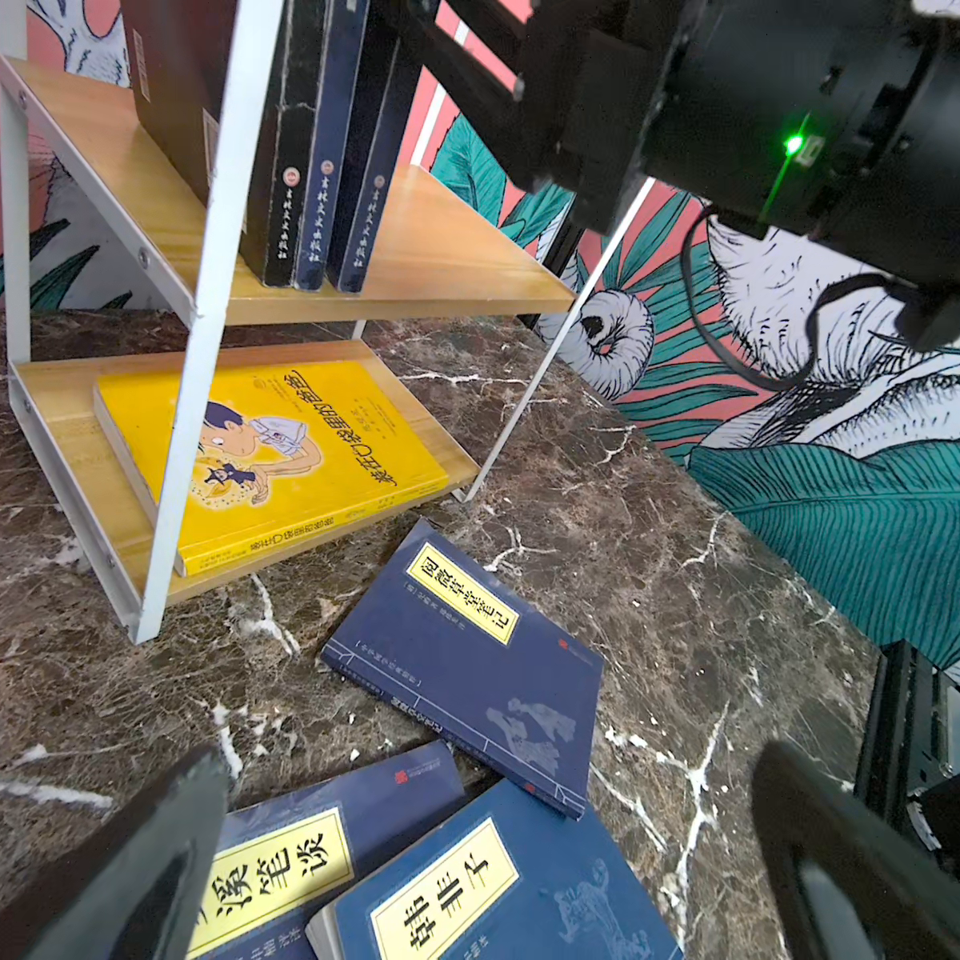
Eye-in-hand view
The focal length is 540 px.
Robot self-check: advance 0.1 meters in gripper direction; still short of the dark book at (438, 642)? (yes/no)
Yes
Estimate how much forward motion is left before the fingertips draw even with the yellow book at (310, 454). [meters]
0.297
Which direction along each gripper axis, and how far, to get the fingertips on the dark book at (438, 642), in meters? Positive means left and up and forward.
[0.028, -0.187, 0.226]
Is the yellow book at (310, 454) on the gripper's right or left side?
left
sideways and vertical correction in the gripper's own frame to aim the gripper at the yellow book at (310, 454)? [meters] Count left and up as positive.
[0.122, -0.084]
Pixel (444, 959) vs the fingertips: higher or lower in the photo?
Lower
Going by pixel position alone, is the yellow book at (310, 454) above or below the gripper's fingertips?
Above
